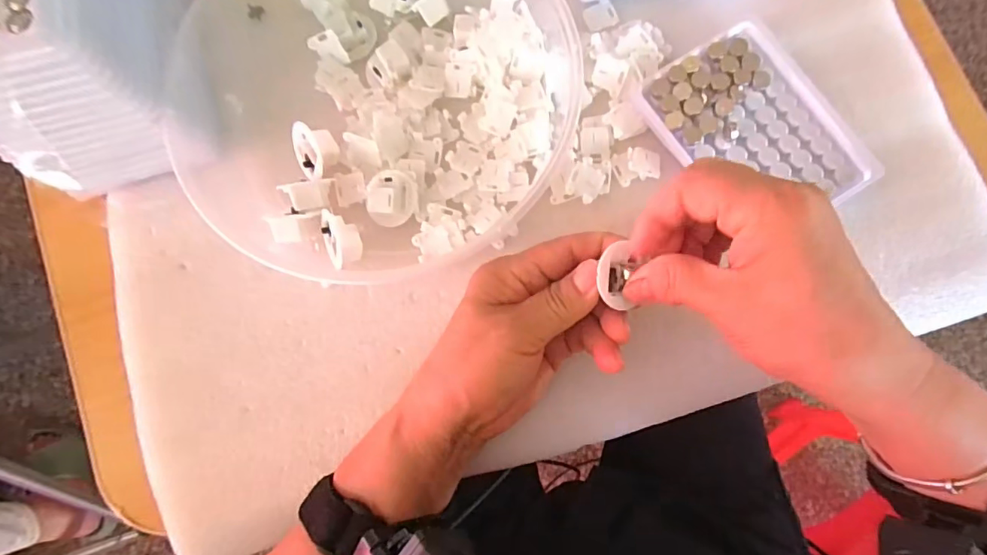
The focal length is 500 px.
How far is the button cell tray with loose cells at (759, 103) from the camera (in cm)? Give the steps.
Opposite edges: (704, 45), (838, 205)
Real size ≈ 12.7 cm
Size in pixels = √((838 - 704)² + (205 - 45)²) = 209 px
Depth = focal length · real size / size in pixels = 500 · 12.7 / 209 = 30.4 cm
